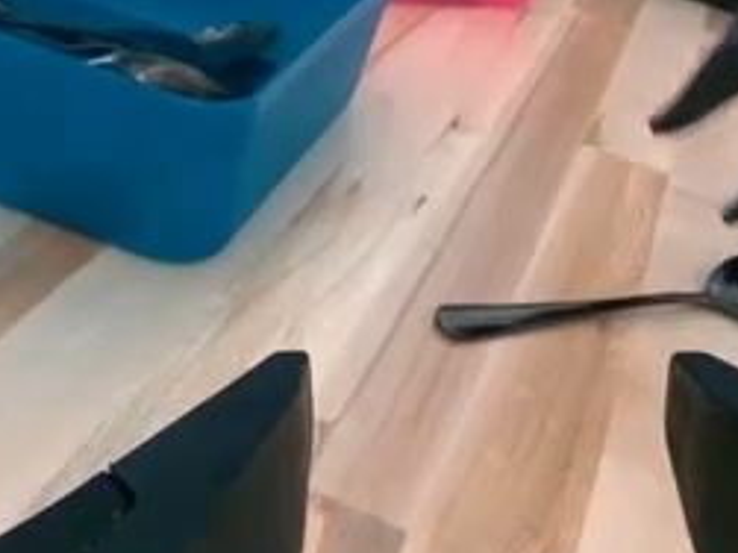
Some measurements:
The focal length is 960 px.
A string stretched from pixel (618, 530) to pixel (86, 195) would measure 189 mm.
A string stretched from pixel (119, 83) to pixel (151, 92) would measure 10 mm.
A string stretched from pixel (163, 510) to pixel (327, 236) would measure 282 mm.
Of pixel (163, 510) and pixel (86, 195), the more distant from the viewpoint is pixel (86, 195).
The depth of pixel (713, 72) is 330 mm.
Pixel (618, 530) has a depth from the camera of 265 mm.
The distance from the camera to pixel (119, 83) comes out to 273 mm.
